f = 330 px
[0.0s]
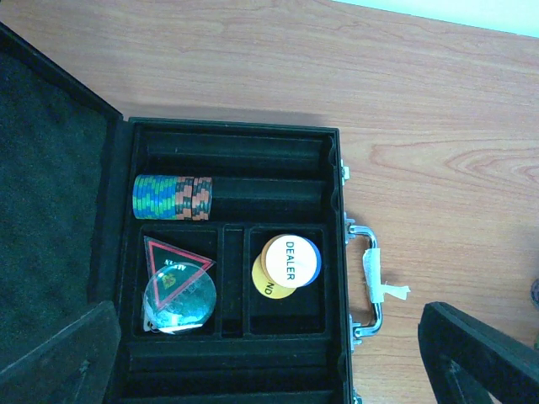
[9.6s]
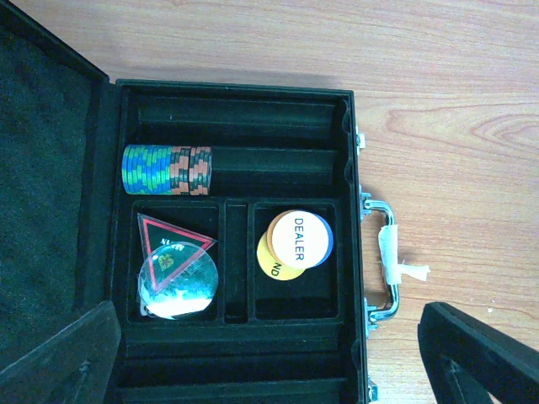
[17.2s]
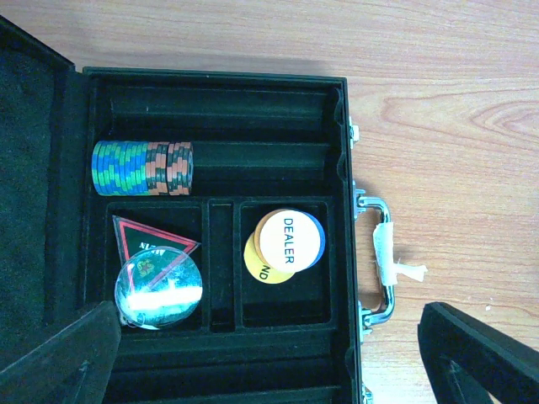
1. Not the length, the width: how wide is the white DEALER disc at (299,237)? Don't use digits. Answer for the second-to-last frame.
Five centimetres.
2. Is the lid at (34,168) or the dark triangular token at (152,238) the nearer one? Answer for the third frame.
The lid.
